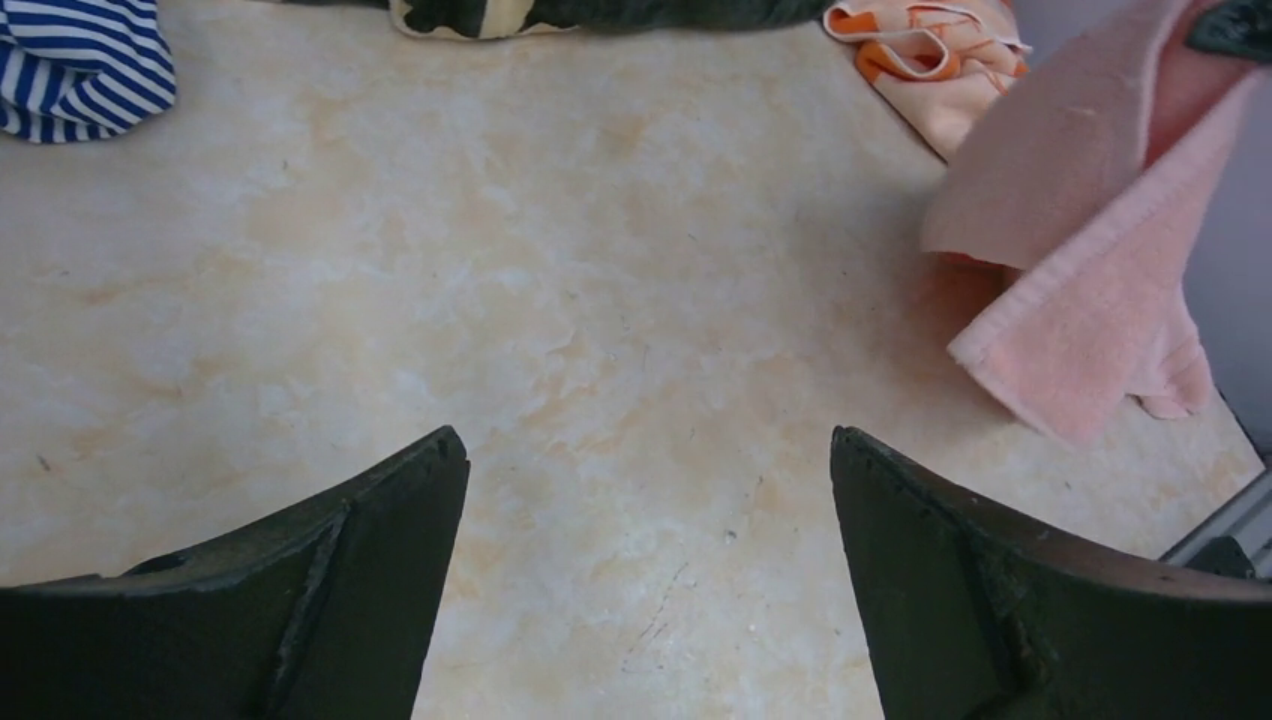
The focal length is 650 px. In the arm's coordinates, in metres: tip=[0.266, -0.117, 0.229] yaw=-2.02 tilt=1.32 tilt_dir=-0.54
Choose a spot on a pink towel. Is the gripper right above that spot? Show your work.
Pink towel: pixel (1088, 311)
Where the gripper would land: (505, 565)
Gap right in the picture ≈ 0.220 m
Gap up in the picture ≈ 0.095 m
Picture right, in the arm's axes = (cos(yaw), sin(yaw)) = (cos(-2.02), sin(-2.02)) = (-0.434, -0.901)
Picture up, in the arm's axes = (-sin(yaw), cos(yaw)) = (0.901, -0.434)
Move = gap right × picture right + gap up × picture up = 0.220 × (-0.434, -0.901) + 0.095 × (0.901, -0.434) = (-0.010, -0.239) m
New position = tip + move = (0.266, -0.117) + (-0.010, -0.239) = (0.256, -0.356) m
Distance to move = √((-0.010)² + (-0.239)²) = 0.239 m
Lined up (within 0.02 m)? 0.239 ≥ 0.02, so no
